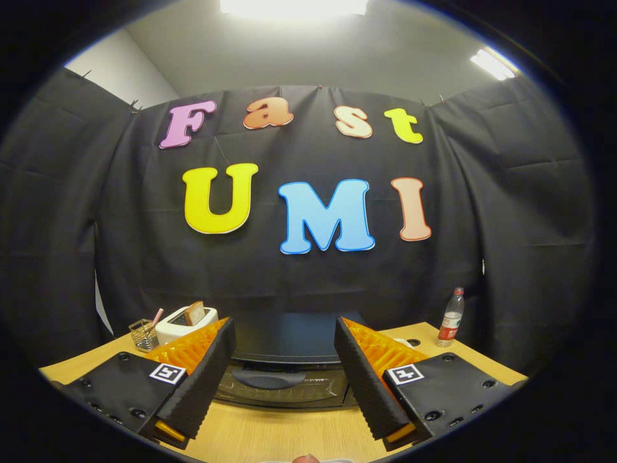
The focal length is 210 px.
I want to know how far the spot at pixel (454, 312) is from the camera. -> 44.8 centimetres
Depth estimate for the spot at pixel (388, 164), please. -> 86.9 centimetres
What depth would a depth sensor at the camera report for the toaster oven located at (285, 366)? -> 23.6 centimetres
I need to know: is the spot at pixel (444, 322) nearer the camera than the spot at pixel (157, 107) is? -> yes
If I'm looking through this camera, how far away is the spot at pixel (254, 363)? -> 23.7 centimetres
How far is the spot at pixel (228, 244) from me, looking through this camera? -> 71.7 centimetres
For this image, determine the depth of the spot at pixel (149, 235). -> 67.0 centimetres
